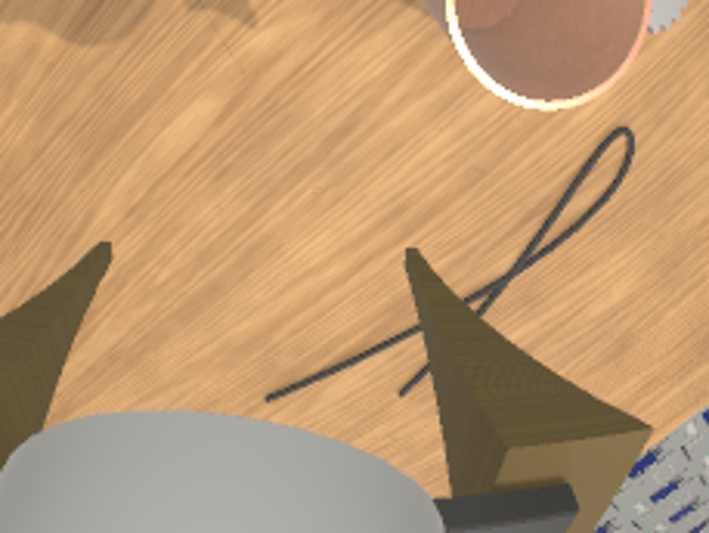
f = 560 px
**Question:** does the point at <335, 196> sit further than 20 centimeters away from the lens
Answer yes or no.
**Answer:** yes

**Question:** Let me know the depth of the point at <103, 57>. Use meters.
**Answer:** Roughly 0.25 meters.

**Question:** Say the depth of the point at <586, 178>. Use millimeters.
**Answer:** 310 millimeters.

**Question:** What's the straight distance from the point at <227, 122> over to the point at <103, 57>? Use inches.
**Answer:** Roughly 3 inches.

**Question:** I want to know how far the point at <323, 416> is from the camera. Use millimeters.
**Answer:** 390 millimeters.

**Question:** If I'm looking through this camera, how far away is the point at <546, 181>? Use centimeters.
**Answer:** I'd say 31 centimeters.

